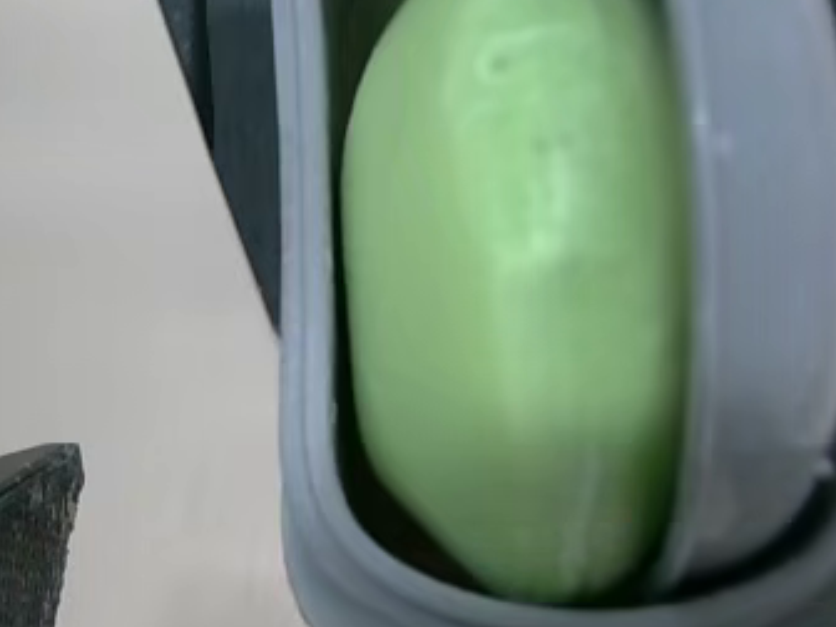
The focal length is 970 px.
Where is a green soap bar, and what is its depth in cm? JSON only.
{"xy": [516, 180], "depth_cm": 5.6}
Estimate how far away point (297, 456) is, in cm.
6.3
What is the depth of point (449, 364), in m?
0.059
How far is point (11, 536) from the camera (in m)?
0.082
